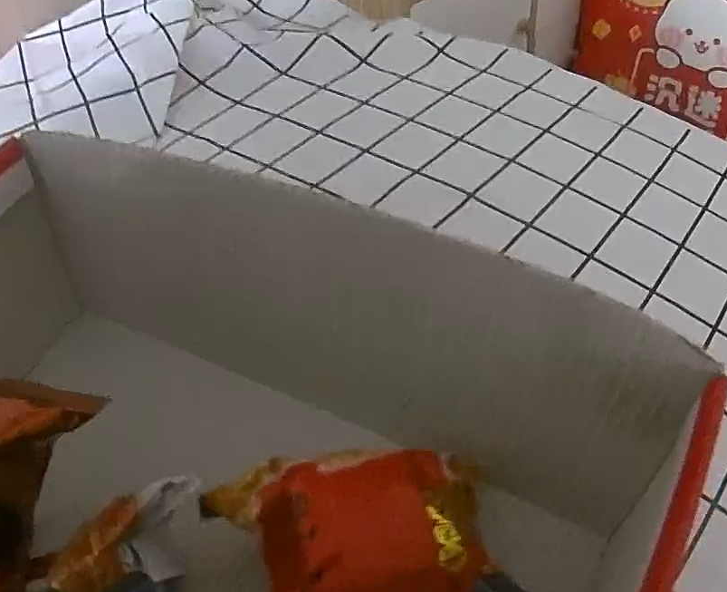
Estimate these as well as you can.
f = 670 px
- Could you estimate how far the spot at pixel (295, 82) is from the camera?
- Approx. 0.472 m.
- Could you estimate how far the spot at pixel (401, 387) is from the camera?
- Approx. 0.238 m.
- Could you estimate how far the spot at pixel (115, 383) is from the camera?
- Approx. 0.286 m.
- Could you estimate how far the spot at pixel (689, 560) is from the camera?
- Approx. 0.227 m.
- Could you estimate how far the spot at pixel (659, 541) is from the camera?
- Approx. 0.134 m.
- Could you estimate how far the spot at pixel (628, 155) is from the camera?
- Approx. 0.406 m.
